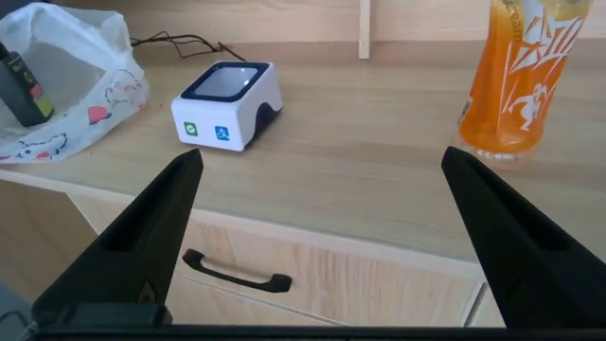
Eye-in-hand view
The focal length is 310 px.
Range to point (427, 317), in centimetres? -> It's roughly 28.1 cm from the lens.
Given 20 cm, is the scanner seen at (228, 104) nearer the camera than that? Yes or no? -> no
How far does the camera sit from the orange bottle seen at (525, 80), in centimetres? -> I'd estimate 23.9 cm.
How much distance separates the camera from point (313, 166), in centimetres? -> Maybe 32.9 cm.
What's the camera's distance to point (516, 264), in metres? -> About 0.078 m from the camera.
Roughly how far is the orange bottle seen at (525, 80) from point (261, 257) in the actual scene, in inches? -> The distance is about 10.8 in.
